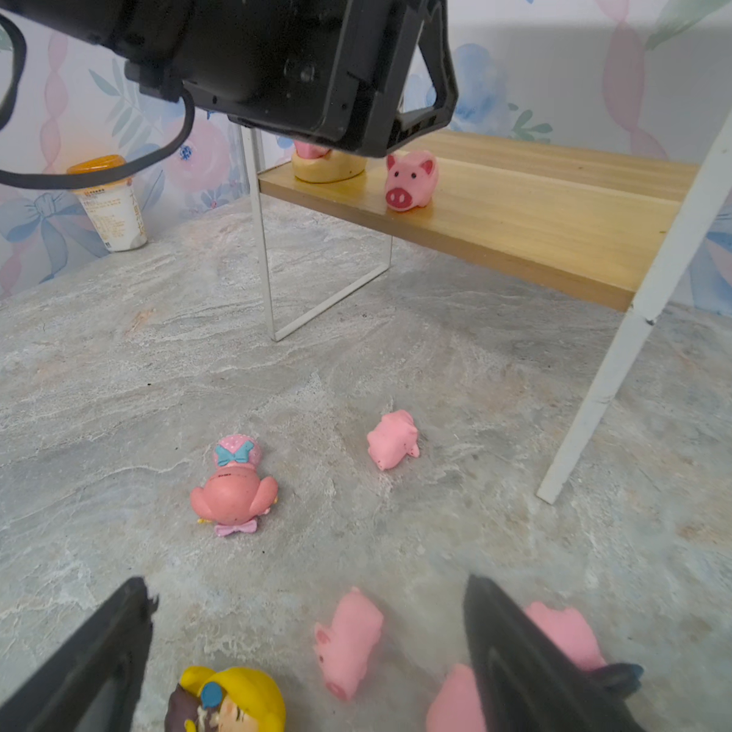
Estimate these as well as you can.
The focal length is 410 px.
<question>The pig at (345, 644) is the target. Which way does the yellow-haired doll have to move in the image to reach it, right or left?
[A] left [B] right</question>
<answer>B</answer>
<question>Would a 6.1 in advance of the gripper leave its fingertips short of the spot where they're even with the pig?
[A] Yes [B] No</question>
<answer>B</answer>
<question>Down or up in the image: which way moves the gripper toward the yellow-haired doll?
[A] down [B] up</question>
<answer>A</answer>
